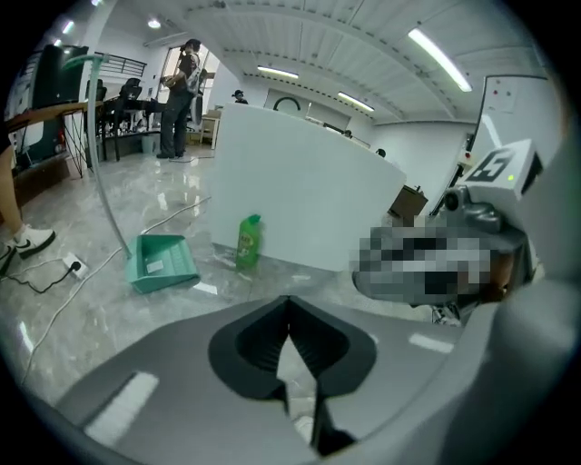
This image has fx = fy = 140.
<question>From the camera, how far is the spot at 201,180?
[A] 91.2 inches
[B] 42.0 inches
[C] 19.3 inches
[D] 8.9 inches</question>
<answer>B</answer>
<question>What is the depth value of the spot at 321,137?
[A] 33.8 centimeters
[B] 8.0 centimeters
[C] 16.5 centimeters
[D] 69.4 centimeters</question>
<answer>A</answer>
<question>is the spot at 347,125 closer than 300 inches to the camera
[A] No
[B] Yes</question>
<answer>B</answer>
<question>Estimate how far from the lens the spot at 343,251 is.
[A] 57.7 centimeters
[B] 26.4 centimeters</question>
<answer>A</answer>
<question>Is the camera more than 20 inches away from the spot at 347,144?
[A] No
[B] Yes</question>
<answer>A</answer>
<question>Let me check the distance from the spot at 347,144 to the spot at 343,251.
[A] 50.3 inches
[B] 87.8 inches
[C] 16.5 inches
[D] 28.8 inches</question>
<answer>C</answer>
